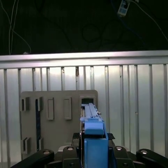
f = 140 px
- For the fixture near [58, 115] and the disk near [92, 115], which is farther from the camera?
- The fixture.
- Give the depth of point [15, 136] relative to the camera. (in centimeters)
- 37.8 cm.
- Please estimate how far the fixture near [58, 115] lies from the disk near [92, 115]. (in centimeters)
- 22.0 cm.
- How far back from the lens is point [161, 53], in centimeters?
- 37.5 cm.
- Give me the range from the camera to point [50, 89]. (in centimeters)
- 37.9 cm.
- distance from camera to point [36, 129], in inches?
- 13.6 in.
